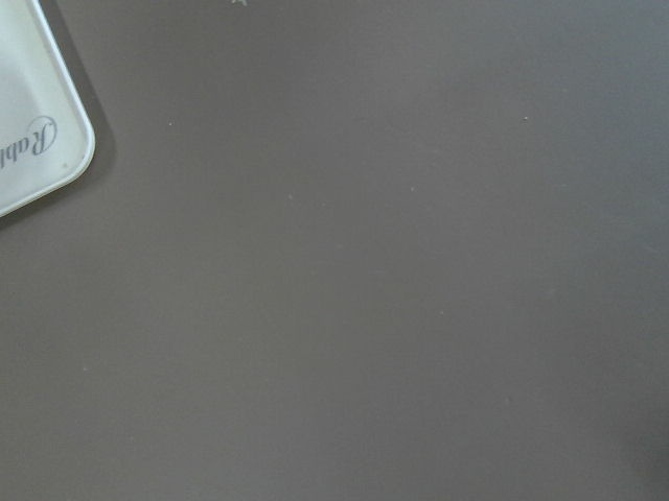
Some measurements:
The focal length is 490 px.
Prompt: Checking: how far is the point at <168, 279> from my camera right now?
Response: 15.0 inches

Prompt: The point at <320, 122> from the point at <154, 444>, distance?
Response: 11.1 inches

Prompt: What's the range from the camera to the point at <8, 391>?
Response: 15.2 inches

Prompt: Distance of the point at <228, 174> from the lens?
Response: 15.0 inches

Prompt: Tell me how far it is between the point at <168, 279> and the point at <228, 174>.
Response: 3.7 inches

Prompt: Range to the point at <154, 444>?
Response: 14.9 inches

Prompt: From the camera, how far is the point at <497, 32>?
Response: 14.7 inches

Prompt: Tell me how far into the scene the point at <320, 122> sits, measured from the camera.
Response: 14.9 inches

